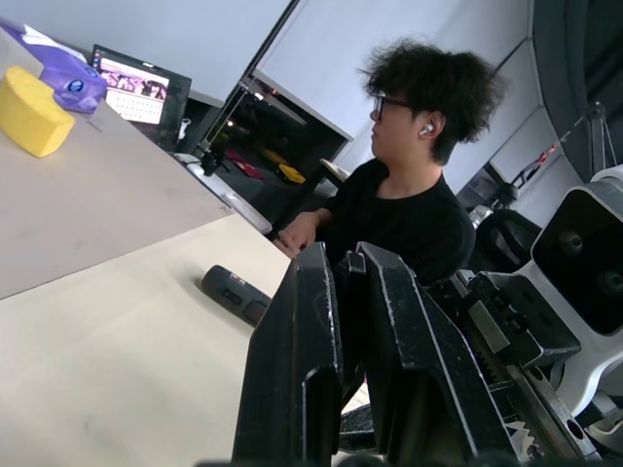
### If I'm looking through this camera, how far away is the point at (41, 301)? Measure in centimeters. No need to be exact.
I'd say 28 cm.

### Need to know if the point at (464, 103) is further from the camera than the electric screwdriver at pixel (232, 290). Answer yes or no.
yes

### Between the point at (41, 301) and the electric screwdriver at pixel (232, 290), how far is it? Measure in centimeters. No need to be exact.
Looks like 18 cm.

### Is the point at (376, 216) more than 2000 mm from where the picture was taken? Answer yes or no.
no

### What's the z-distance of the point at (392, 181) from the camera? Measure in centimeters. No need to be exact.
Estimated at 92 cm.

